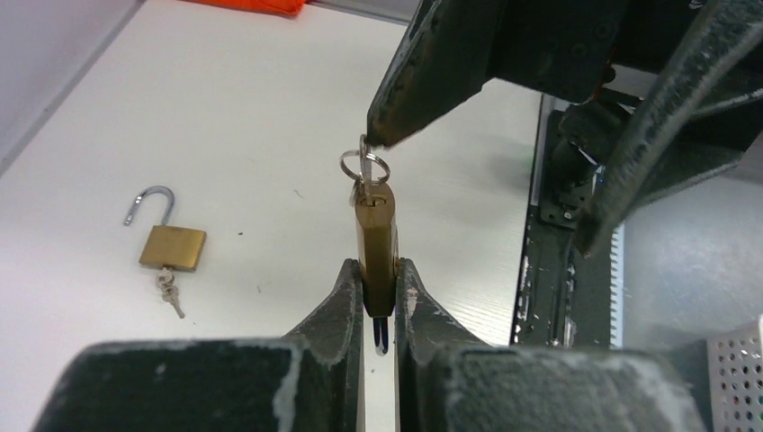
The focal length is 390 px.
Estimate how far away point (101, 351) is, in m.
0.034
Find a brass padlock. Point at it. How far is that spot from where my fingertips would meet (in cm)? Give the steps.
Where the fingertips would meet: at (382, 266), depth: about 14.9 cm
Brass padlock: at (376, 232), depth: about 11.2 cm
Ahead = object depth - fingertip depth = 11.2 - 14.9 = -3.7 cm
Right of the fingertips: about -0.1 cm
Down from the fingertips: about -1.4 cm
Distance = sqrt(ahead^2 + right^2 + down^2) = sqrt((-3.7)^2 + (-0.1)^2 + (-1.4)^2) = 4.0 cm
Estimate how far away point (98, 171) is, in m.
0.533
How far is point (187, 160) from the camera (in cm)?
54.5
